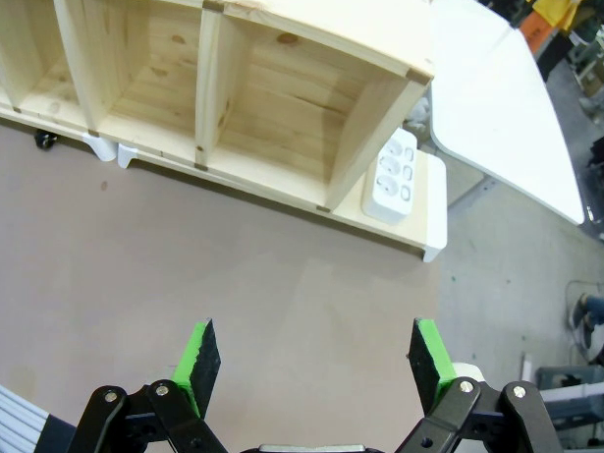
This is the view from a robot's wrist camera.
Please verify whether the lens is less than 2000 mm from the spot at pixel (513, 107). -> Yes
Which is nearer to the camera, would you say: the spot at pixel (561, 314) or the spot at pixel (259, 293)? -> The spot at pixel (259, 293)
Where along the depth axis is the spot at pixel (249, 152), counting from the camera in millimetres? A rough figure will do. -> 516 mm
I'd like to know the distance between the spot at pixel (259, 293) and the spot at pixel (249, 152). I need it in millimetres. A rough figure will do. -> 207 mm
